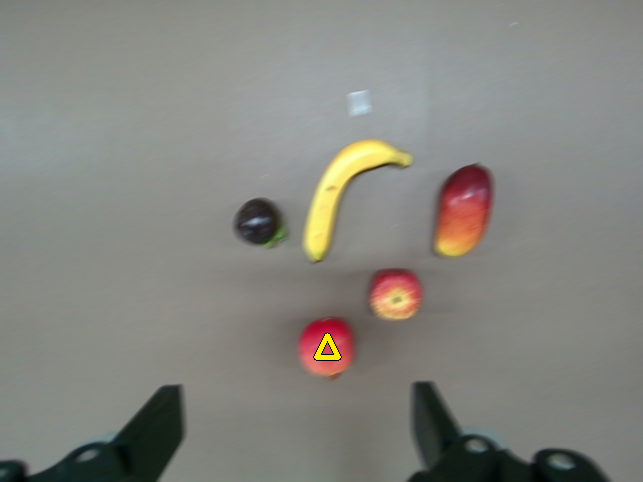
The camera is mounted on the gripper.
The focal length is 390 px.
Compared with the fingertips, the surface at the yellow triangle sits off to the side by 0.013 m to the right.
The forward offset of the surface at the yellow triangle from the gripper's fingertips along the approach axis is 0.344 m.
